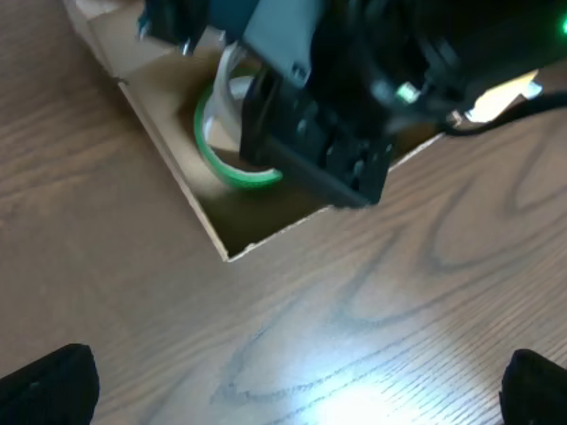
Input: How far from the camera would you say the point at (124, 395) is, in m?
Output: about 0.358 m
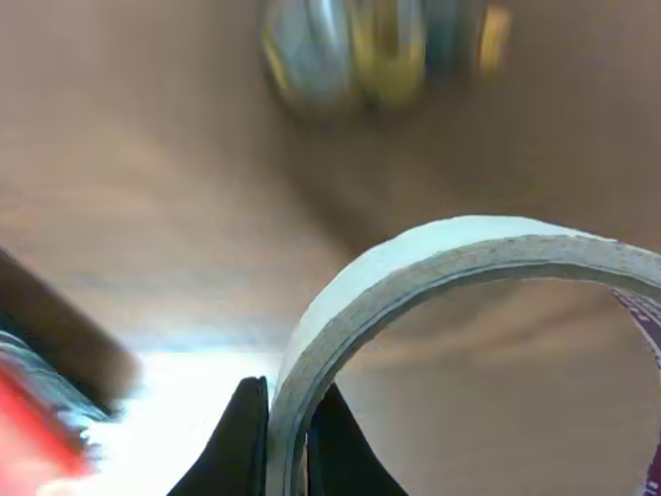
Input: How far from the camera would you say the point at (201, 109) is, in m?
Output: about 0.186 m
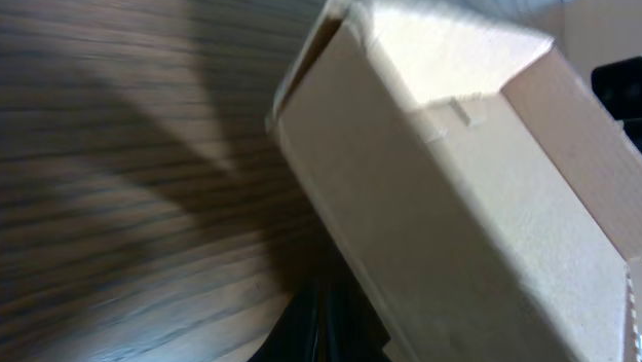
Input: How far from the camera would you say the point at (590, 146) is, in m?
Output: about 0.194 m
